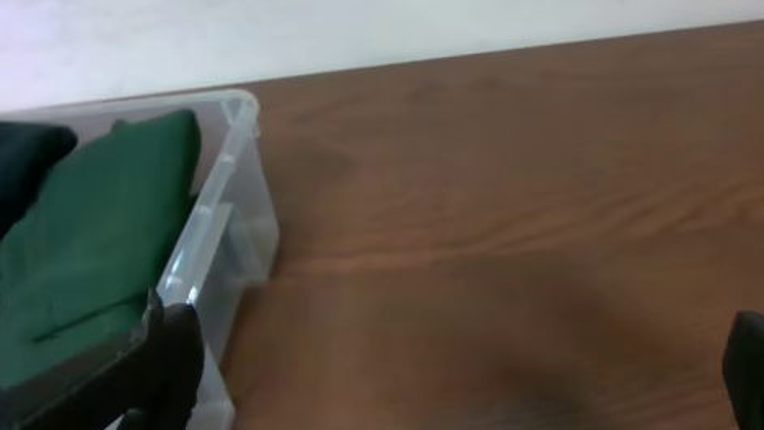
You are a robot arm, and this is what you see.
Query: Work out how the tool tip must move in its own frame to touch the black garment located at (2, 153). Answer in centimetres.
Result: 32.3 centimetres left, 7.8 centimetres down and 25.9 centimetres forward
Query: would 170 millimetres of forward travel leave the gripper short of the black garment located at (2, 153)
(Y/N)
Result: Y
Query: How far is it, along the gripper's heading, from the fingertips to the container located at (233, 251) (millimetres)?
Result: 253 millimetres
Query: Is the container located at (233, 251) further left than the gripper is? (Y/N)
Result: Y
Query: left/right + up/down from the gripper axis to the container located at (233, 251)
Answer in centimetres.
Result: 17.1 centimetres left and 15.4 centimetres down
